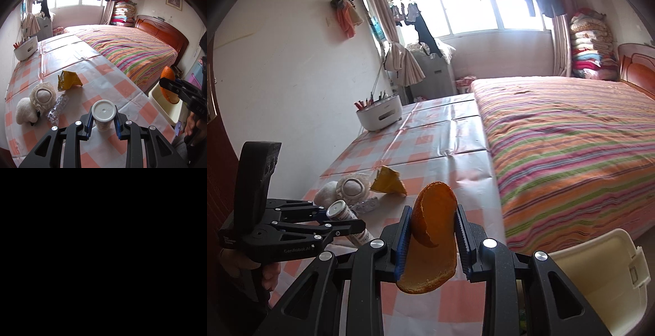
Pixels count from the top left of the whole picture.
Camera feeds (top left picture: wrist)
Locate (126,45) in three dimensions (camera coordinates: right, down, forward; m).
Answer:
(0.156, -0.291, 0.473)

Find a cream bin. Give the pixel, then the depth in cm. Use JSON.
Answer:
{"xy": [164, 103], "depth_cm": 36.2}

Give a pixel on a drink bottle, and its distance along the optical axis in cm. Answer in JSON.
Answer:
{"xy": [103, 116], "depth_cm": 8.7}

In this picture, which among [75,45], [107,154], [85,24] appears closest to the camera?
[107,154]

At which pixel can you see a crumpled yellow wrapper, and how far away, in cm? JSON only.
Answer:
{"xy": [68, 81], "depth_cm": 19.8}

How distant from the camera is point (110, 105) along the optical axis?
9.5 centimetres

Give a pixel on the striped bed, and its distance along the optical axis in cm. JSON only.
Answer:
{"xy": [129, 48], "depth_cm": 44.9}

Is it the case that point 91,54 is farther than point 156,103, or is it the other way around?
point 91,54

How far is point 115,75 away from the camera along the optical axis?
284 mm

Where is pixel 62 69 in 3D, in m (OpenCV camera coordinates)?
(-0.164, -0.075, 0.283)

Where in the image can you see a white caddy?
[25, 48]

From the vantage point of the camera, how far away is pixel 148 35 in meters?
1.331

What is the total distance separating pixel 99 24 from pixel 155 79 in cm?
266.1

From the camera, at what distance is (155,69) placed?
0.485 metres

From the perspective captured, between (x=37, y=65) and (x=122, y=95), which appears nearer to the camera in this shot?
(x=122, y=95)

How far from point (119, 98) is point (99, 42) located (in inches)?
16.77

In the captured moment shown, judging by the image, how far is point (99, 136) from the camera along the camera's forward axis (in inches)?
6.19

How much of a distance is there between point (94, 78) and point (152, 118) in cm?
22.6

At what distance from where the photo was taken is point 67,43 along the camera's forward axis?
1.487 feet

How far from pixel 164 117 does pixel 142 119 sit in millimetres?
95

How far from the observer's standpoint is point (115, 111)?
0.091m

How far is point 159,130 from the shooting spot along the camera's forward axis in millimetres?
167

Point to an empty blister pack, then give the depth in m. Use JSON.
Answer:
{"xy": [58, 109], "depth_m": 0.166}
